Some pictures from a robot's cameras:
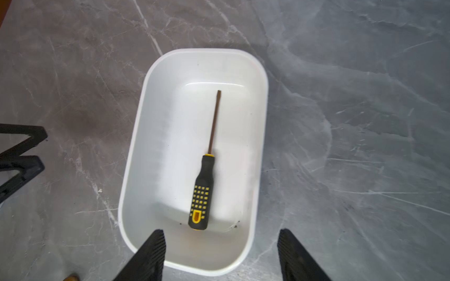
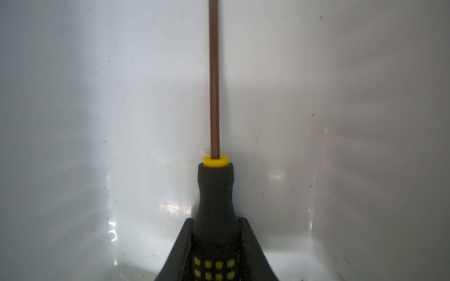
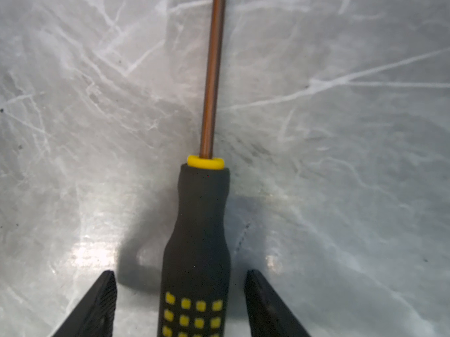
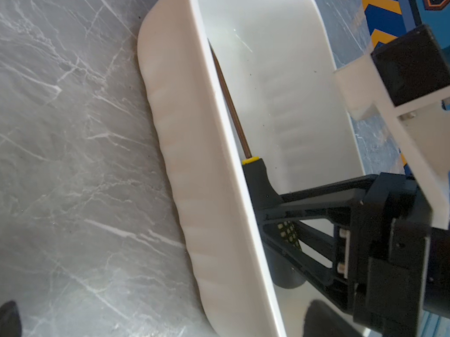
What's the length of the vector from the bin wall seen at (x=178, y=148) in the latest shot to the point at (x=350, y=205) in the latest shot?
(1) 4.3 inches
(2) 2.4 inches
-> (1)
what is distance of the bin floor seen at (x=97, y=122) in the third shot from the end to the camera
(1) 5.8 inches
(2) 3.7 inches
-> (2)
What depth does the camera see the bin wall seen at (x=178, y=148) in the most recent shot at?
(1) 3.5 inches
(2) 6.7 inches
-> (2)
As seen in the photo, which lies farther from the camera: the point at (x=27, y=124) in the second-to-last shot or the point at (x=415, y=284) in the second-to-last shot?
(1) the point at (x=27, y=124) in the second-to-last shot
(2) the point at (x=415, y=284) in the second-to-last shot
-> (2)
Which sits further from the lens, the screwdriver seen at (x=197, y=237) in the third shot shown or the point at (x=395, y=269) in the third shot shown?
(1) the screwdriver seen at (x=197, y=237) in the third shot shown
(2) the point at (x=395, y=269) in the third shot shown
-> (2)
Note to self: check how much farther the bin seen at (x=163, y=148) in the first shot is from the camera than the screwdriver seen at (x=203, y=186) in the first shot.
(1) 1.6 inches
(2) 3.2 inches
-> (1)
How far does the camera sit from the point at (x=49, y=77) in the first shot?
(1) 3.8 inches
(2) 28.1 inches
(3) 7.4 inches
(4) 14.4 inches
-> (4)
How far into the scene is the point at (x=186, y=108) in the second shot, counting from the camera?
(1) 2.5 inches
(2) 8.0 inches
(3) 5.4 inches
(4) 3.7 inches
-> (4)
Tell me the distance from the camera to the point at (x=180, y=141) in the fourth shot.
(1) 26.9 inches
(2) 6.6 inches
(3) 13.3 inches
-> (2)
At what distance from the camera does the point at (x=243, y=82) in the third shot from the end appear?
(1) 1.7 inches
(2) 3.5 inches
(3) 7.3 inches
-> (2)
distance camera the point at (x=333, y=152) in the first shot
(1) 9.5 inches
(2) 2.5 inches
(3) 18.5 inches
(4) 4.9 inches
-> (1)
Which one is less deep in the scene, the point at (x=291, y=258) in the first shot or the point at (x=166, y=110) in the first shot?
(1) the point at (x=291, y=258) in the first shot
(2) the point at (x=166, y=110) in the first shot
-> (1)
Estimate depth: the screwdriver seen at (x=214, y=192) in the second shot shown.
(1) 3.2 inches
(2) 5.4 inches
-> (1)
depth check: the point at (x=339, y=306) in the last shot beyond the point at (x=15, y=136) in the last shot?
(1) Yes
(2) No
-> (1)
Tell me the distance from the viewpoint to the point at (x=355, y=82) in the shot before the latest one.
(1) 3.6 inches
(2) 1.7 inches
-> (1)
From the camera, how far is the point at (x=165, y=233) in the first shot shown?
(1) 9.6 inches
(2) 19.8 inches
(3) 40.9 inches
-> (1)
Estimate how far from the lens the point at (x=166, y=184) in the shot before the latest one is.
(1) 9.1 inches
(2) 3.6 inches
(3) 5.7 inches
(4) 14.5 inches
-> (2)
